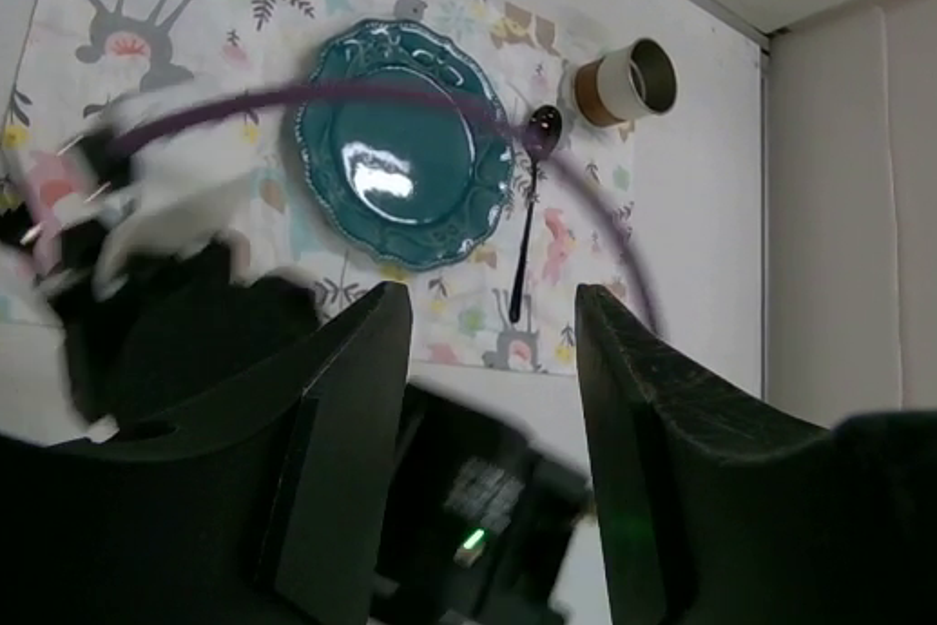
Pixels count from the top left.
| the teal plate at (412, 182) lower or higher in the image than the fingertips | higher |
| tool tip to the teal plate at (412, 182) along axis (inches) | 12.3 |
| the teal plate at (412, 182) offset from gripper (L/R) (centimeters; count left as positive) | 7.9 |
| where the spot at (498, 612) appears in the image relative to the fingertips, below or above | below |
